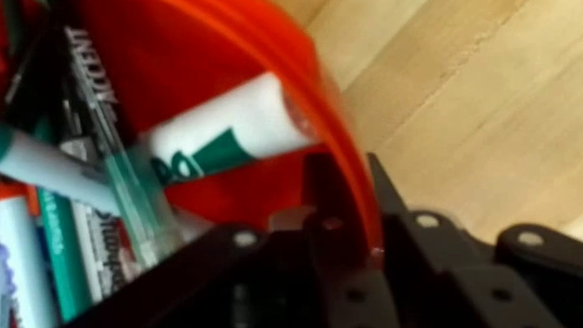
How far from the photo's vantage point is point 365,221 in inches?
5.11

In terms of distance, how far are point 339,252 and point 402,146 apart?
0.440 ft

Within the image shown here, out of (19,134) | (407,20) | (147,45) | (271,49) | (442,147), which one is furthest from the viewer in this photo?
(442,147)

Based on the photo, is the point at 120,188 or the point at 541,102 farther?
the point at 541,102

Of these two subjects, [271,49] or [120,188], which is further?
[120,188]

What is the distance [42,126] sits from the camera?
0.517 ft

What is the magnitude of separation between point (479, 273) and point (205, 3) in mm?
68

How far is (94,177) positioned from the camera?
0.485ft

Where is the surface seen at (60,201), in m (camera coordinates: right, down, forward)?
(-0.059, 0.010, 0.152)

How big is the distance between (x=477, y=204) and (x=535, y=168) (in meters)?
0.026

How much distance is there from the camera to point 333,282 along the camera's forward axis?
0.102 metres

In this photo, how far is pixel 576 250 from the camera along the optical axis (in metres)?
0.123

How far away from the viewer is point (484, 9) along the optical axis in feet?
0.709

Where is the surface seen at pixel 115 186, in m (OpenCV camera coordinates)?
(-0.043, 0.006, 0.148)

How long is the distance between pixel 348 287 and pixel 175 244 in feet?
0.190

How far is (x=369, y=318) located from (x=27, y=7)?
4.94 inches

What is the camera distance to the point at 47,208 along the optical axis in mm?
152

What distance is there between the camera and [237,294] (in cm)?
11.4

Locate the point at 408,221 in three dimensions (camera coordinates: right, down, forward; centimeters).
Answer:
(2.4, 1.2, 13.3)

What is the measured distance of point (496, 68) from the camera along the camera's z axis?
0.741 feet

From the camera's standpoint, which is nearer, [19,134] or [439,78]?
[19,134]

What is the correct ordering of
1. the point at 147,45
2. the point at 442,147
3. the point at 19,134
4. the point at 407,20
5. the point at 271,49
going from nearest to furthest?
1. the point at 271,49
2. the point at 19,134
3. the point at 147,45
4. the point at 407,20
5. the point at 442,147
